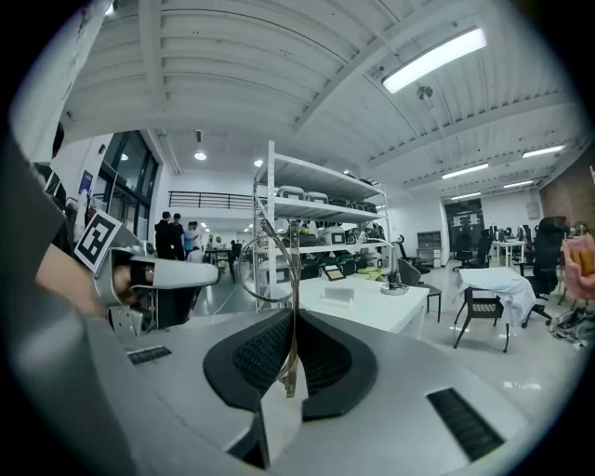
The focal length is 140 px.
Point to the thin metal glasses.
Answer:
(264, 270)

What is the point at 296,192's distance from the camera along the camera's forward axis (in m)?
1.413

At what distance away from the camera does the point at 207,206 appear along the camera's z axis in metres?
5.693

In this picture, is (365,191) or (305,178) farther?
(365,191)

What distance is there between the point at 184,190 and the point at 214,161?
1940 mm

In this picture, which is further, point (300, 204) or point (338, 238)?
point (338, 238)

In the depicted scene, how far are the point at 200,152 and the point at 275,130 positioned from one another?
4432 mm

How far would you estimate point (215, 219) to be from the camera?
577.1cm

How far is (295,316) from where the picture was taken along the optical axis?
0.099m

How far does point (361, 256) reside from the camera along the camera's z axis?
188.6cm

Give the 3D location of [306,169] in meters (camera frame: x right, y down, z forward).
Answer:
(0.095, -0.724, 1.399)

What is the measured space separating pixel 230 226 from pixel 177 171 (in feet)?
12.045

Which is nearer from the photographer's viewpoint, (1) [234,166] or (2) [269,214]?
(2) [269,214]

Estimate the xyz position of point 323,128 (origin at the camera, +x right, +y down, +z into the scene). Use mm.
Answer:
(432, -1771, 1920)

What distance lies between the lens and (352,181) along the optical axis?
1.647 meters

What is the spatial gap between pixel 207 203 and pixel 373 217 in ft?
21.495

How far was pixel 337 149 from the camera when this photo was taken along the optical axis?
2335mm

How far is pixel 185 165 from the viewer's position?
4.763m
